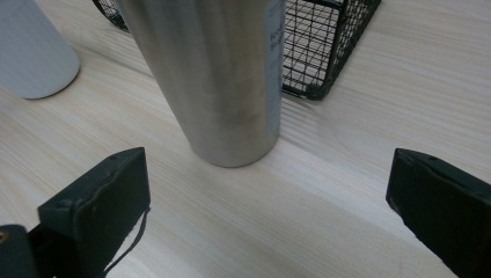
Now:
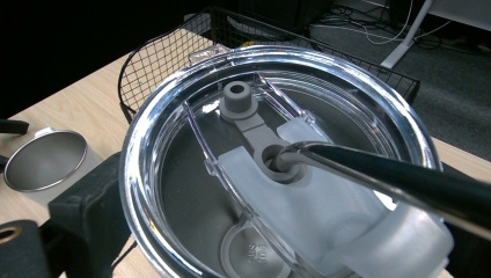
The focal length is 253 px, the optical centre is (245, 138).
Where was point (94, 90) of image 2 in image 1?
out of view
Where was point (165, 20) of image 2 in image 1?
out of view
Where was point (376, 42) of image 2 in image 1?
out of view
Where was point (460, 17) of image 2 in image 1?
out of view
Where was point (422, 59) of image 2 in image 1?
out of view
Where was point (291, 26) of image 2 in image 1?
out of view
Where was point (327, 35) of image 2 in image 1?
out of view
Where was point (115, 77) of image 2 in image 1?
out of view
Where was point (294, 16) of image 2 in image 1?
out of view
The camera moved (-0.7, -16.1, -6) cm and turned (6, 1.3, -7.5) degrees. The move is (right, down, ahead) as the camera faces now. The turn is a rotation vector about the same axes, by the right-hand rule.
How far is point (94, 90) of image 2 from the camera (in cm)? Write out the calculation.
Match in image 1: out of view, so can't triangulate
Estimated depth ~ 51.6 cm
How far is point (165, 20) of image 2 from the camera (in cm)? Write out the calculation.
Match in image 1: out of view, so can't triangulate
Estimated depth ~ 120.1 cm
